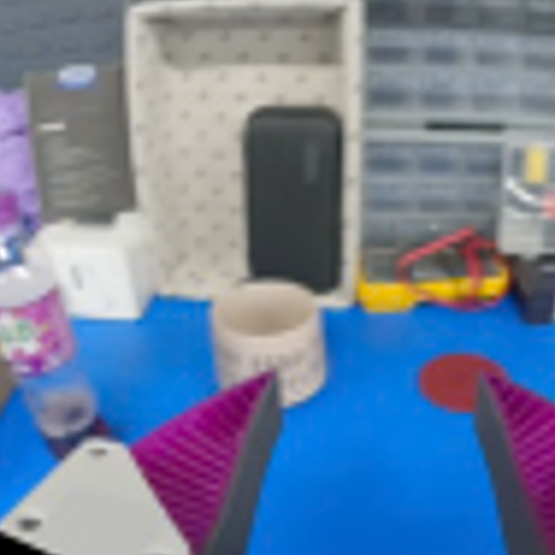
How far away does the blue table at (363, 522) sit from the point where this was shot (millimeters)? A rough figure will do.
350 mm
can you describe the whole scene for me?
a gripper with purple ribbed fingers reaches over a bright blue surface with a beige cup and a flat reddish-brown disc on it. behind them are a pale patterned box with a black rounded object in front of its inside, a white box, and a yellow item with a red cord. there's a clear bottle with a colourful label on the left and see-through storage drawers at the back right.
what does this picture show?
it shows a gripper with purple fingers over a cluttered tabletop with a cup, a round disc, boxes and a bottle.
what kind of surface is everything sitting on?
a bright blue tabletop
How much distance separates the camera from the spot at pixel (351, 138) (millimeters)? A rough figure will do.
507 mm
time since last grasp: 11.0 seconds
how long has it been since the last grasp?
it's been 11.0 seconds since the last grasp.
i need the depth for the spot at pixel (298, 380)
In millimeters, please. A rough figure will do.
449 mm
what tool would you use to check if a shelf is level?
a spirit level
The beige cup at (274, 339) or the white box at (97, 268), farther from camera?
the white box
